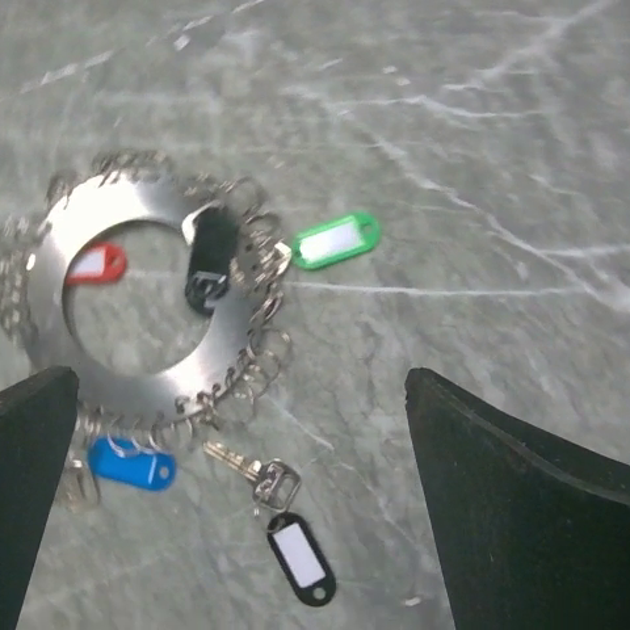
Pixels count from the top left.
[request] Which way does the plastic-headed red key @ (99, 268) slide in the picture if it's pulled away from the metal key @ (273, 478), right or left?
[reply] left
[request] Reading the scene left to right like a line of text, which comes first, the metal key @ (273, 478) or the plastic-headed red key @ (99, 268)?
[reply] the plastic-headed red key
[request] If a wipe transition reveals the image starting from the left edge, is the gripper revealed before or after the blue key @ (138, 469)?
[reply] after
